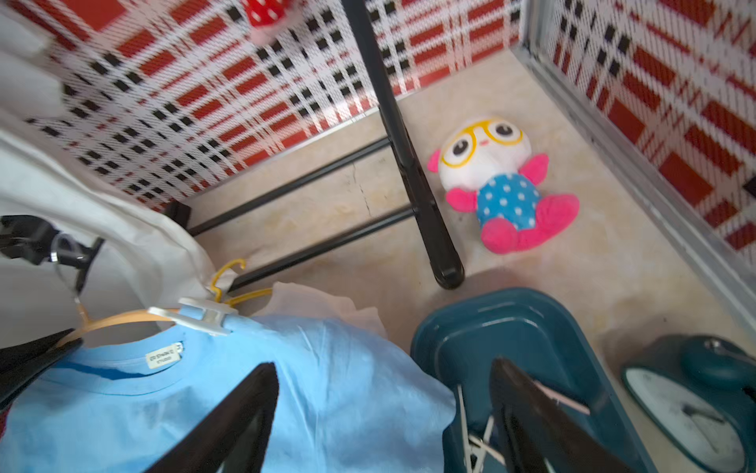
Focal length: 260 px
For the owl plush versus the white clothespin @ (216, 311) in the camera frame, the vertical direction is up.
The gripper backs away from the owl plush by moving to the left.
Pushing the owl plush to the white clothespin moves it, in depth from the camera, closer
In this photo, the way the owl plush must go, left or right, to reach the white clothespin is left.
